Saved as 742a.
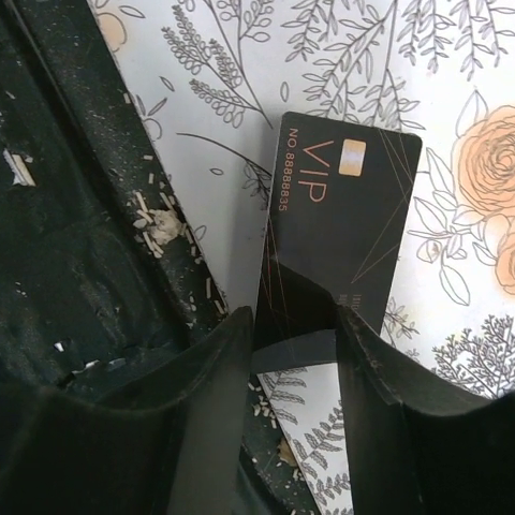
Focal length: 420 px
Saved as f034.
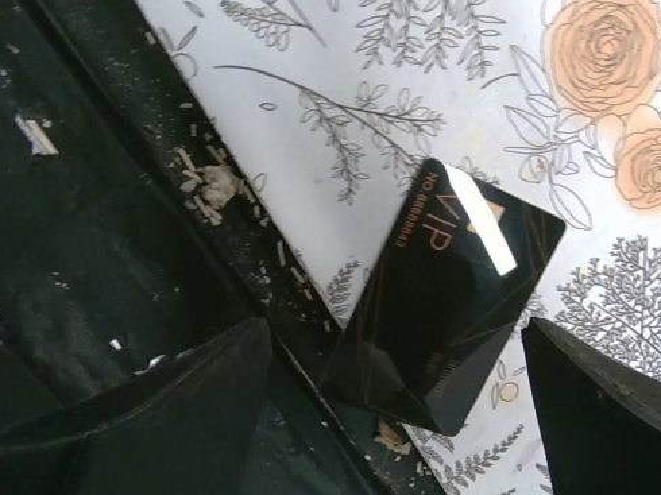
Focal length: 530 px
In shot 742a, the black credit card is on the right.
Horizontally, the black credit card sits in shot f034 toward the right.
